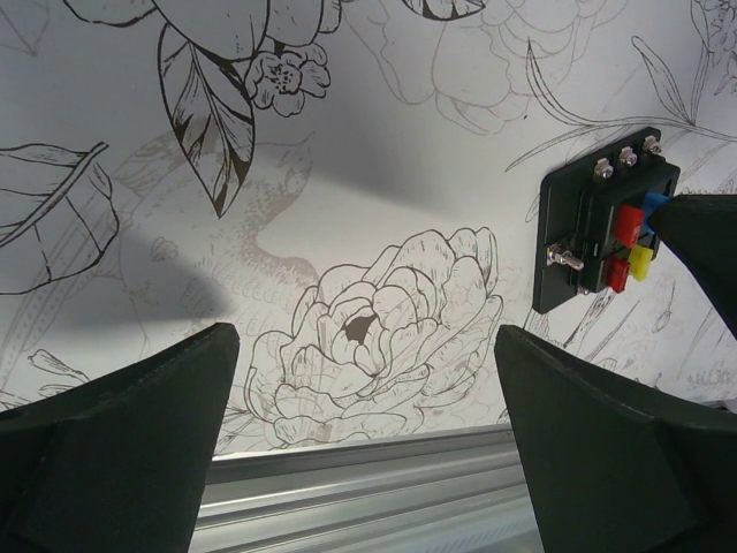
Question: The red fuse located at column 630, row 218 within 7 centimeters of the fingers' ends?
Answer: no

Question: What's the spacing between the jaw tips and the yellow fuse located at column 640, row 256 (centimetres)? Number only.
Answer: 16

